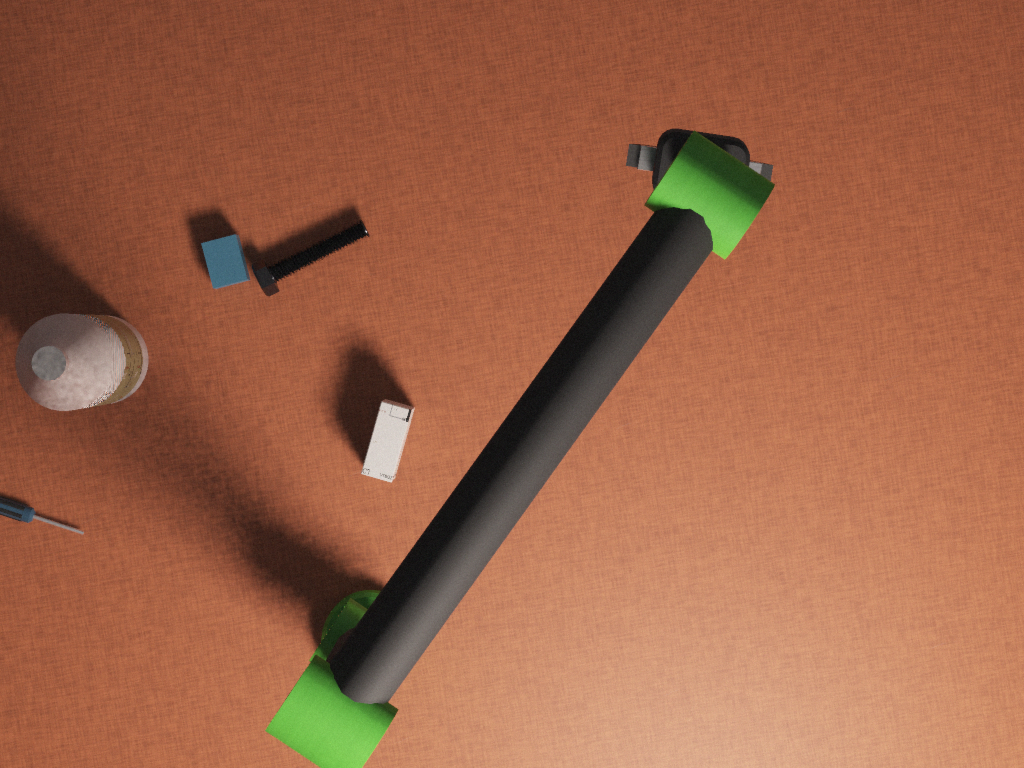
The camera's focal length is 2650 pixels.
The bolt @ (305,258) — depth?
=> approx. 2.60 meters
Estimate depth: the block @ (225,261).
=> approx. 2.59 meters
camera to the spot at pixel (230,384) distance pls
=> approx. 2.62 meters
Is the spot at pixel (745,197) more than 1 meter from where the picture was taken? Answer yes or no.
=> yes
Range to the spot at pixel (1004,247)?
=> approx. 2.62 meters
